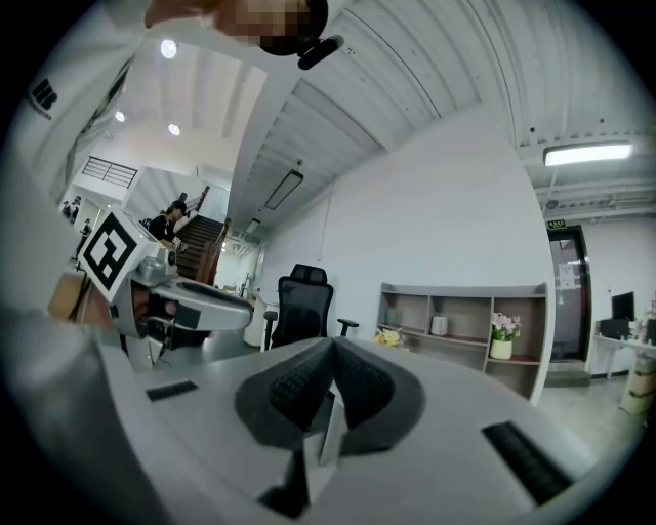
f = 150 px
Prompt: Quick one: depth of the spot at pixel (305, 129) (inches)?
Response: 59.6 in

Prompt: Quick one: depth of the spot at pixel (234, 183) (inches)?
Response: 96.0 in

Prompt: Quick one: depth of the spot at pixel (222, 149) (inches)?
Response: 85.0 in

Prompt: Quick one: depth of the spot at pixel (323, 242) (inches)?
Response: 77.4 in

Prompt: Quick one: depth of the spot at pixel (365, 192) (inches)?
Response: 62.0 in

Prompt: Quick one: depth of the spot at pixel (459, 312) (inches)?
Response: 26.4 in

